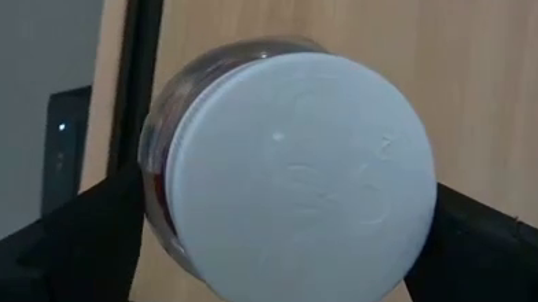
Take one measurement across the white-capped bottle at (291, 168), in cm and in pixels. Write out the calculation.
Actual size ~ 4.7 cm
Endpoints: (214, 290), (359, 64)
Size in the image = sqrt((359 - 214)**2 + (290 - 64)**2) = 269 px
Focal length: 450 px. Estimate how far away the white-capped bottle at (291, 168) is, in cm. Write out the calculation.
Depth = focal length * actual size / size in the image = 450 * 4.7 / 269 = 7.9 cm
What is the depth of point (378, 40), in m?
0.195
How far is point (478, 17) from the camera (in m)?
0.190
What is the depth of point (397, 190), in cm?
7.9
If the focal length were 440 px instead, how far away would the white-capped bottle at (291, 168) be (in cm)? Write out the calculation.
Depth = focal length * actual size / size in the image = 440 * 4.7 / 269 = 7.7 cm
